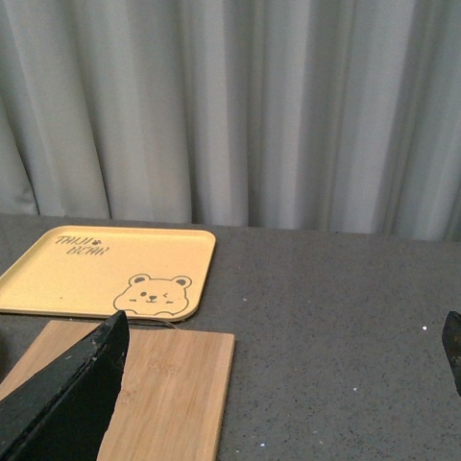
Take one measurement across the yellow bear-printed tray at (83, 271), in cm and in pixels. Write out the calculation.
Actual span ≈ 31.2 cm
Opposite edges: (11, 266), (206, 276)
Apparent span = √((206 - 11)² + (276 - 266)²) = 195 px
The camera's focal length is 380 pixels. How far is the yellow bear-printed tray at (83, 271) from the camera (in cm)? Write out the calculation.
Distance = focal length · actual span / apparent span = 380 · 31.2 / 195 = 60.8 cm
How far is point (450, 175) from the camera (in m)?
0.647
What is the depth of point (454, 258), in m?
0.644
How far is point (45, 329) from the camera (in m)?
0.478
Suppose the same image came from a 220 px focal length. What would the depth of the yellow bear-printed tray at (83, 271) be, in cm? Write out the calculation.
Distance = focal length · actual span / apparent span = 220 · 31.2 / 195 = 35.2 cm
